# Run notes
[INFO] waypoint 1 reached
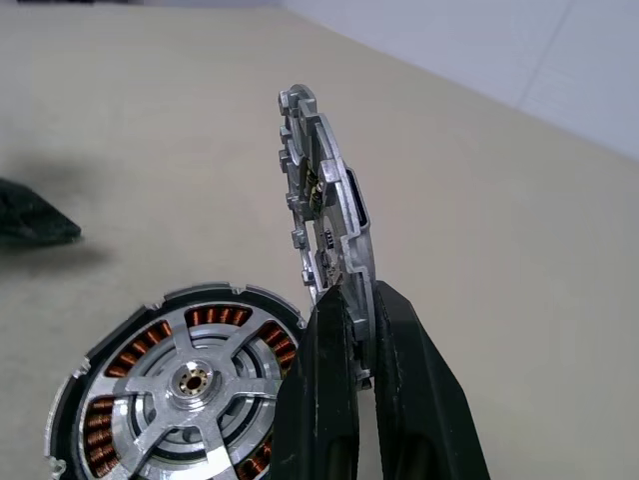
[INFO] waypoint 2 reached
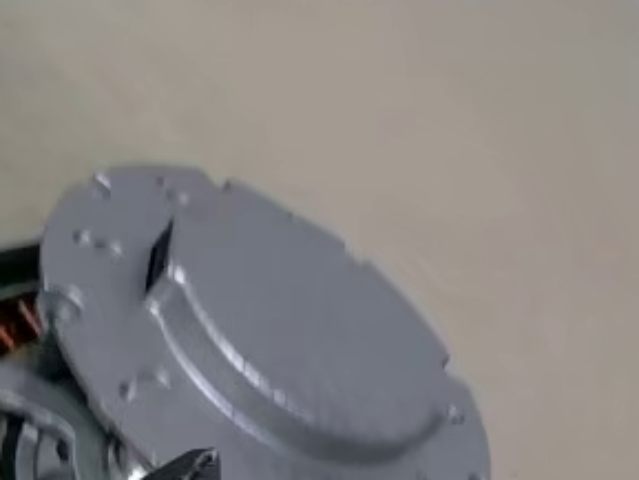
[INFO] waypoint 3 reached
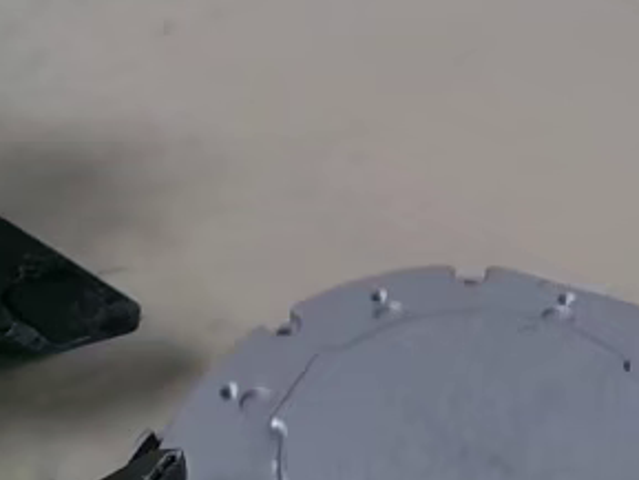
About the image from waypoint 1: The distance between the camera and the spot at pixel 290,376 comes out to 70 mm.
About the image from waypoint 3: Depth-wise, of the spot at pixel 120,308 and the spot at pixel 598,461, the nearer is the spot at pixel 598,461.
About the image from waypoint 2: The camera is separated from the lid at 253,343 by 138 mm.
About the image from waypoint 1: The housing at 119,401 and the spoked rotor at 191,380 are 20 mm apart.
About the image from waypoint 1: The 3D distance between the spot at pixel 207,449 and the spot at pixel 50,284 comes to 161 mm.
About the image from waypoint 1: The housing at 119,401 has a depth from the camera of 108 mm.
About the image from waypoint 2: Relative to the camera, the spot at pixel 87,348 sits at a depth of 131 mm.
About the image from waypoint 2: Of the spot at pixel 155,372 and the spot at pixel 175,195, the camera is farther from the spot at pixel 175,195.
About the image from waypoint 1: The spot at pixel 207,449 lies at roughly 100 mm from the camera.
